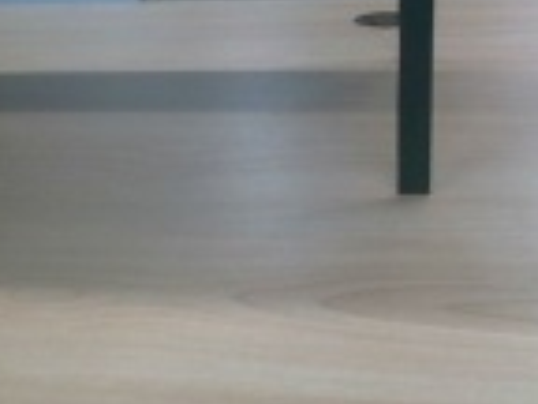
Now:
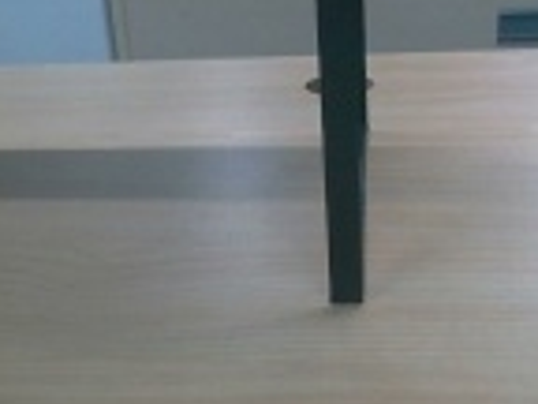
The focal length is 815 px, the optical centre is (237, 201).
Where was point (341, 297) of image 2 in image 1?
[409, 189]
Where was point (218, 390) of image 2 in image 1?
[298, 261]
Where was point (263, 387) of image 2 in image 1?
[341, 258]
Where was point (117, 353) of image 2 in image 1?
[198, 232]
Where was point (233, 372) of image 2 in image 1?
[311, 246]
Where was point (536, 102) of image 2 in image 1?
out of view
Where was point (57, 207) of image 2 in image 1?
[124, 118]
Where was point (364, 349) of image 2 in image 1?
[434, 230]
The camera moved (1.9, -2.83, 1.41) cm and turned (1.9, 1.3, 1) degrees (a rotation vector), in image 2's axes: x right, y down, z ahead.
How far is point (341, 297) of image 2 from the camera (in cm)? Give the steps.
In image 1: (409, 189)
Lens distortion: small
Corrected for the turn = (409, 189) rotated by (-1.9, -1.3, -1) degrees = (390, 213)
Disparity in y = 213 - 297 = -84 px
Pixels from centre = 213 - 201 = 12 px
Depth = (focal length · move down - pixels from centre · move ahead) / disparity = (815 · (-2.83) - 12 · 1.41) / (-84) = (-2306.45 - 16.92) / (-84) = -2323.37 / (-84) = 27.7 cm
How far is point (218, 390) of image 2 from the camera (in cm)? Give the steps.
In image 1: (298, 261)
Lens distortion: small
Corrected for the turn = (298, 261) rotated by (-1.9, -1.3, -1) degrees = (281, 287)
Disparity in y = 287 - 390 = -103 px
Pixels from centre = 287 - 201 = 86 px
Depth = (focal length · move down - pixels from centre · move ahead) / disparity = (815 · (-2.83) - 86 · 1.41) / (-103) = (-2306.45 - 121.26) / (-103) = -2427.71 / (-103) = 23.6 cm
